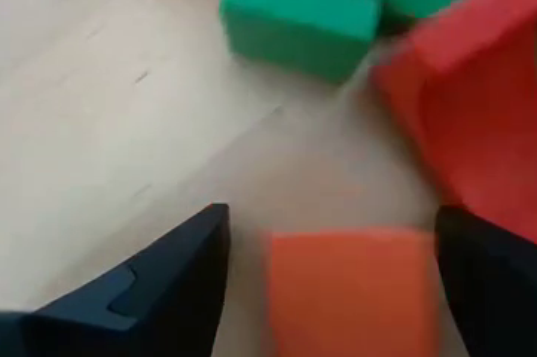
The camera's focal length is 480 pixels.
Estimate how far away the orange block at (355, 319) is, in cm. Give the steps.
Real size ≈ 3.0 cm
Opposite edges: (267, 321), (439, 318)
Size in the image = √((439 - 267)² + (321 - 318)²) = 172 px
Distance = focal length · real size / size in the image = 480 · 3.0 / 172 = 8.4 cm
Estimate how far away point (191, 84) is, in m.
0.115
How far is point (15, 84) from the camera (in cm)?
11.4
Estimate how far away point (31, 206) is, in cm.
11.1
